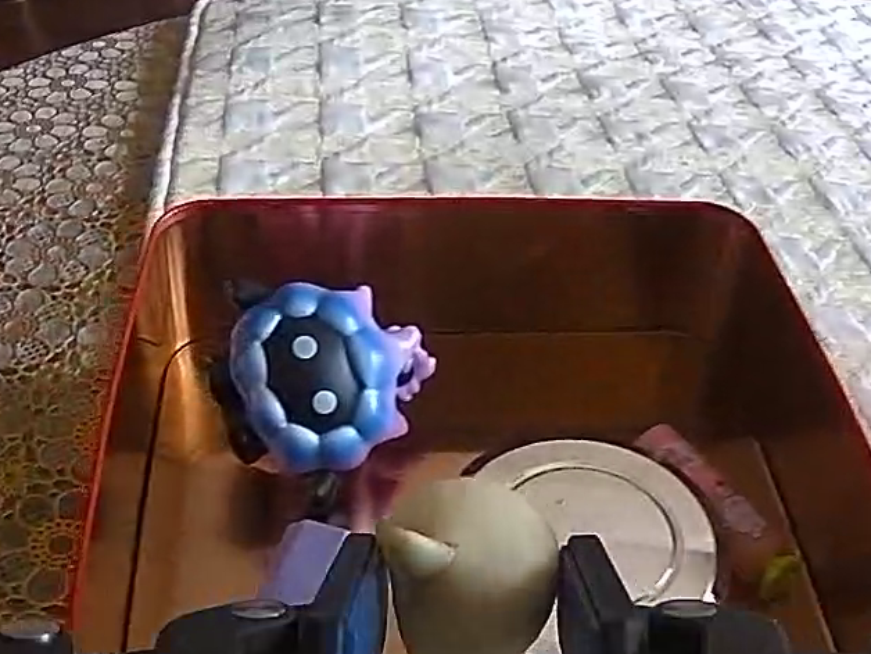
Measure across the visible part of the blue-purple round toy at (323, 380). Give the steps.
Physical size ~ 4.7 cm
Opposite edges: (319, 472), (328, 289)
Size in the image = sqrt((328 - 319)**2 + (472 - 289)**2) = 183 px
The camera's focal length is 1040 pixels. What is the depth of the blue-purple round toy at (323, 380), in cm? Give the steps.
Distance from the camera = focal length * physical size / size in the image = 1040 * 4.7 / 183 = 26.7 cm
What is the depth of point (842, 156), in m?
0.476
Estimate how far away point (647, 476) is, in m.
0.267
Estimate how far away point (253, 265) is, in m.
0.309
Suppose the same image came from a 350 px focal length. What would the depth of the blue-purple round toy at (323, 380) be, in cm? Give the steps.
Distance from the camera = focal length * physical size / size in the image = 350 * 4.7 / 183 = 9.0 cm
